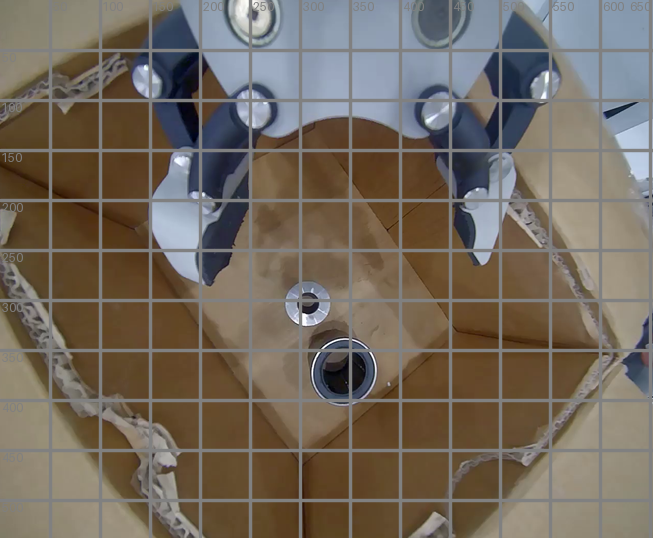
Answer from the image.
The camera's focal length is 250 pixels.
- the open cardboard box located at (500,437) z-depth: 12.8 centimetres
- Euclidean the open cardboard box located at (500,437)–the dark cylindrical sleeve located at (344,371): 13.3 centimetres
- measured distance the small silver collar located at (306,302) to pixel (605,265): 20.2 centimetres
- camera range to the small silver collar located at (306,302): 21.6 centimetres
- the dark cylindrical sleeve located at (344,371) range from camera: 23.2 centimetres
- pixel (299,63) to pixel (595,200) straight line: 18.7 centimetres
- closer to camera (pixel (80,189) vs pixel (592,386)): Pixel (592,386)
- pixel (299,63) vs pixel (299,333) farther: Pixel (299,333)
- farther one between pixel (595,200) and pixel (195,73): Pixel (595,200)
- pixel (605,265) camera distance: 12.5 centimetres
